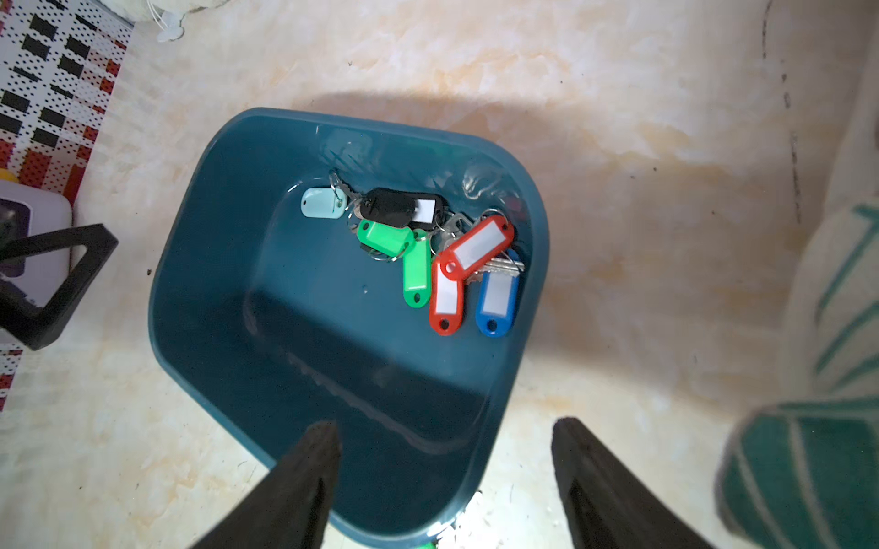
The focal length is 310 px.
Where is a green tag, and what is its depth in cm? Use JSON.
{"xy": [416, 258], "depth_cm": 19.9}
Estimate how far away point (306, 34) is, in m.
0.305
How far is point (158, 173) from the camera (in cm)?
36.9
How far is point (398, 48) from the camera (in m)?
0.253
